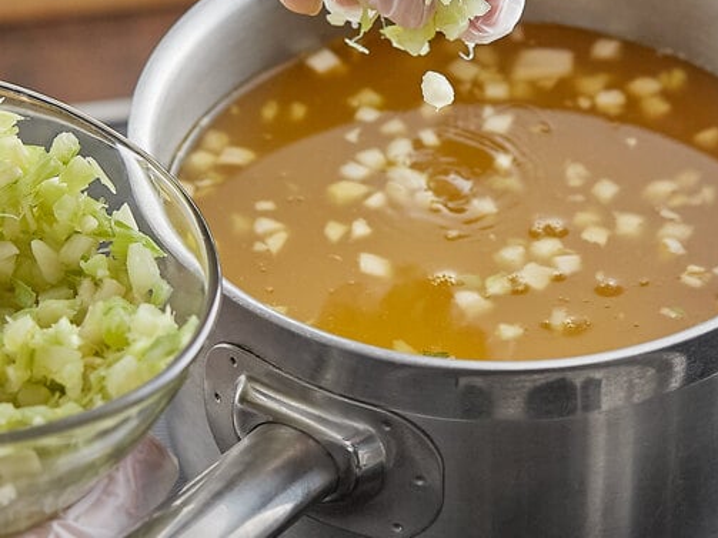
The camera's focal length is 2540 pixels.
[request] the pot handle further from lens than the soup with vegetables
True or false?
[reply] False
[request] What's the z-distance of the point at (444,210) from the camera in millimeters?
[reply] 767
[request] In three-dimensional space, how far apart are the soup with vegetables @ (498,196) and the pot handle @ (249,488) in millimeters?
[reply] 165
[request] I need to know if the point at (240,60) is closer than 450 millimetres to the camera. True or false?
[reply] False
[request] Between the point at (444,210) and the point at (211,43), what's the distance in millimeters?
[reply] 90
